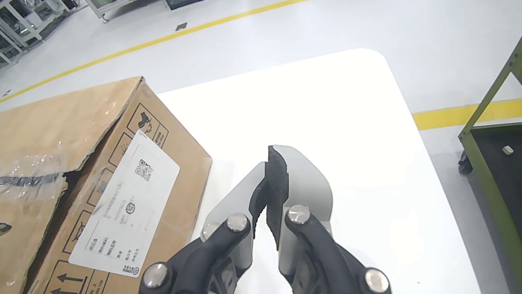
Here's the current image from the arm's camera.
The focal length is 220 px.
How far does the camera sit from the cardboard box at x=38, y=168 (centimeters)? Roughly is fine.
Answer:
~19 centimeters
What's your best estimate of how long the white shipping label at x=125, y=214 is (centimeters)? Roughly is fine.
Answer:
~13 centimeters
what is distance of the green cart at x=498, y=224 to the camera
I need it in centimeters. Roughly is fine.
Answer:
~60 centimeters
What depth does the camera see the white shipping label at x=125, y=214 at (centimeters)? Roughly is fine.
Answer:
~21 centimeters
